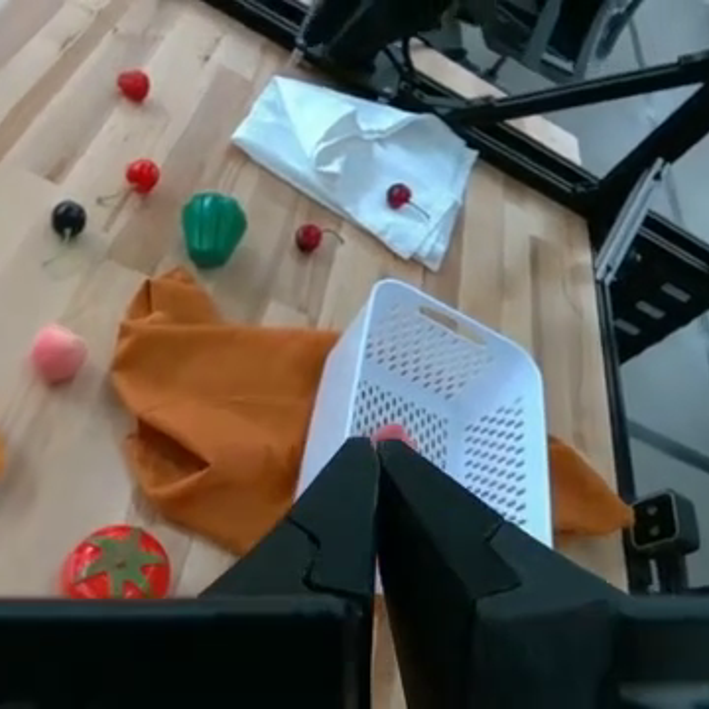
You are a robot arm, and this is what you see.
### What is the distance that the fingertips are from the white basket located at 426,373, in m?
Around 0.407 metres

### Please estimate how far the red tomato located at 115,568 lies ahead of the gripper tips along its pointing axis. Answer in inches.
Around 6.5 inches

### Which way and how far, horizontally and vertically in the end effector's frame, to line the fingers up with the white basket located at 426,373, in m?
Right: 0.068 metres, then down: 0.129 metres

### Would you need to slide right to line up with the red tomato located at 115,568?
No

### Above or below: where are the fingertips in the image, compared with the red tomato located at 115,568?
Above

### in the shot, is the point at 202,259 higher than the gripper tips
Yes

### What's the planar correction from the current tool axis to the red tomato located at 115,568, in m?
Left: 0.116 metres, then down: 0.150 metres

